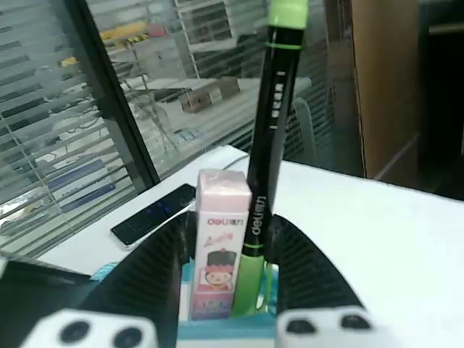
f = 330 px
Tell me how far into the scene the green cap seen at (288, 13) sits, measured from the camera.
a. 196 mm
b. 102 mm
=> b
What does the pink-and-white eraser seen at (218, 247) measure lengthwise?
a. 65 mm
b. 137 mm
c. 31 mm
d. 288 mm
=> a
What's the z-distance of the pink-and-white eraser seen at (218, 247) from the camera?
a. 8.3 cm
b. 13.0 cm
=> b
